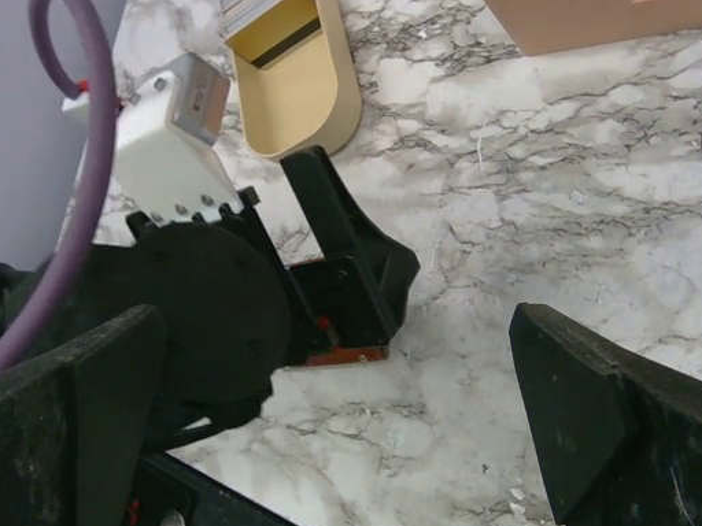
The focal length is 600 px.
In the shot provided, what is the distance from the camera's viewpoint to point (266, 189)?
542mm

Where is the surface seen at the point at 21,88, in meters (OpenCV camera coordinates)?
(-0.397, -0.211, 0.713)

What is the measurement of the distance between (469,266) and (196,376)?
0.906ft

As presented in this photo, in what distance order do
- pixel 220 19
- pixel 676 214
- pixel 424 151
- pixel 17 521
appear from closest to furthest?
pixel 17 521 < pixel 676 214 < pixel 424 151 < pixel 220 19

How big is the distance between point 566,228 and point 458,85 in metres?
0.142

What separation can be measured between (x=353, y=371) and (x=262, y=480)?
0.399 ft

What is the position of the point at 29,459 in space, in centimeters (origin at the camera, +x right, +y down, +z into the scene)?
(-4.8, 2.9, 9.0)

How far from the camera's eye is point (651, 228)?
0.350 meters

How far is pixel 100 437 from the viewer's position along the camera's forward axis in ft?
0.373

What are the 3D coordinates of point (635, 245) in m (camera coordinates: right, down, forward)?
(0.172, -0.010, 0.354)

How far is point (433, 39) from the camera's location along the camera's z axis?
0.467m

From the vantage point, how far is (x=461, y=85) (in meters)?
0.444

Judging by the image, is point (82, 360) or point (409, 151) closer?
point (82, 360)

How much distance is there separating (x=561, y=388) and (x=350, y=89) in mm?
398

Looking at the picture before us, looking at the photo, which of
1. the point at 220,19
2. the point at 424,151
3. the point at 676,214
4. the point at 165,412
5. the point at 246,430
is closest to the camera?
the point at 165,412

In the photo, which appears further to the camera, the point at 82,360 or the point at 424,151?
the point at 424,151

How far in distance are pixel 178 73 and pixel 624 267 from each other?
0.896 ft

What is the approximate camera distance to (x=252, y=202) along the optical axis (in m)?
0.276

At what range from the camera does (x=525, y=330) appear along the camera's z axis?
0.140m

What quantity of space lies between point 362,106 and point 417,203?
4.17 inches

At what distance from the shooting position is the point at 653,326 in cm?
34.1

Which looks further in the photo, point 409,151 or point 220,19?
point 220,19

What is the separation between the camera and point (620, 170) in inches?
14.42
